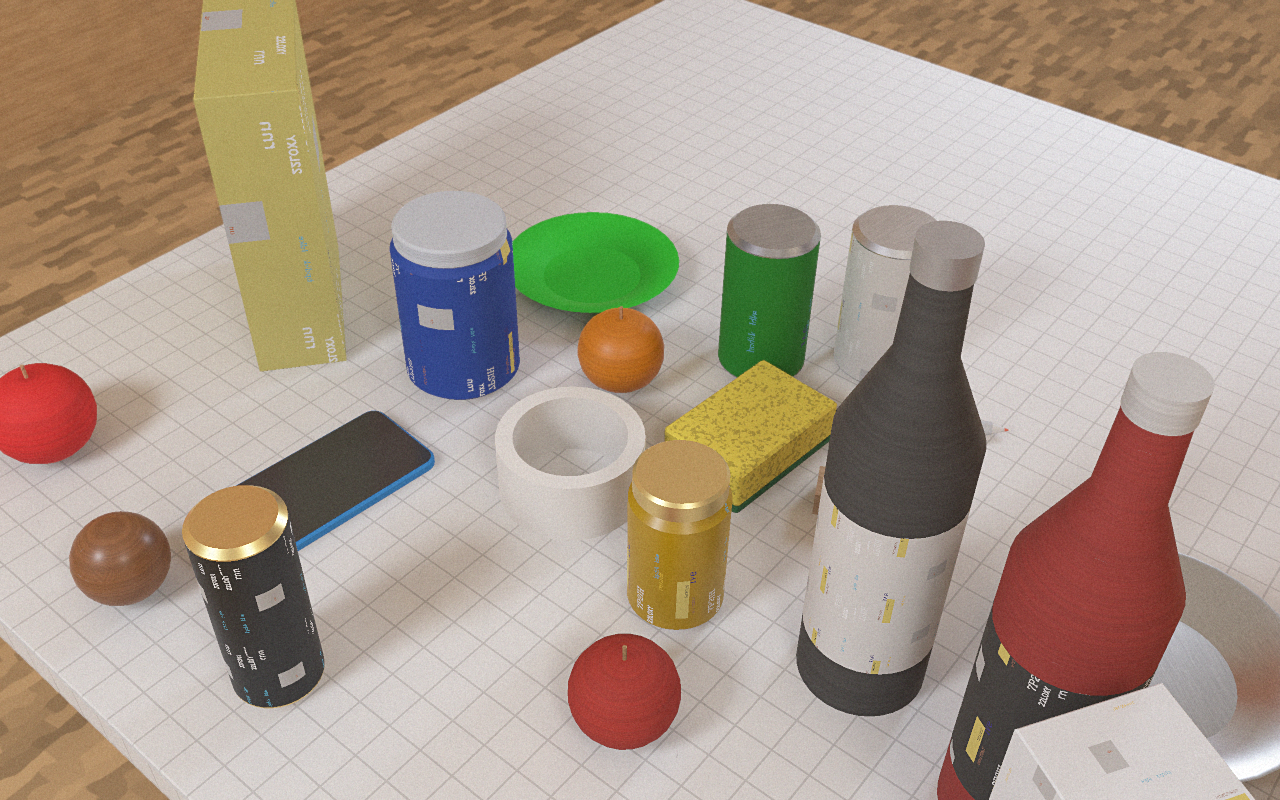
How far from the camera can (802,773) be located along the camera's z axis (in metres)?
0.684

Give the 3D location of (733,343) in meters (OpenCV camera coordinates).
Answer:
(0.069, -0.042, 0.914)

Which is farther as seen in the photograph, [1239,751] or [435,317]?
[435,317]

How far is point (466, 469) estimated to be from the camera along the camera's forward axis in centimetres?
86.0

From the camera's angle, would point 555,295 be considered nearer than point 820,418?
No

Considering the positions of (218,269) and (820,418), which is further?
(218,269)

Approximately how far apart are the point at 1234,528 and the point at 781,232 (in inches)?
14.23

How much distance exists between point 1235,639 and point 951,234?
36.8 cm

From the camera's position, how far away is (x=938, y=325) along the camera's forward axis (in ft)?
1.823

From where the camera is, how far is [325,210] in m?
0.935

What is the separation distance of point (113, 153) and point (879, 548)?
2711mm

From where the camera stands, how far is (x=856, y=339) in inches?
35.84

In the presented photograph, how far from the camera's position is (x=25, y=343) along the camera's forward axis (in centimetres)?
95.6

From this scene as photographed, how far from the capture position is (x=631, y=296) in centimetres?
99.7

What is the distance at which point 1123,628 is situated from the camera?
520 millimetres

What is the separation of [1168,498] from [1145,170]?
2.515 feet

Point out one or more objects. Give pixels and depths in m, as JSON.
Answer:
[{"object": "bottle", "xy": [1086, 582], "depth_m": 0.518}, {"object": "can", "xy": [255, 594], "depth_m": 0.644}]

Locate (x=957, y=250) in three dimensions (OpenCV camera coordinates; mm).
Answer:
(137, -64, 537)
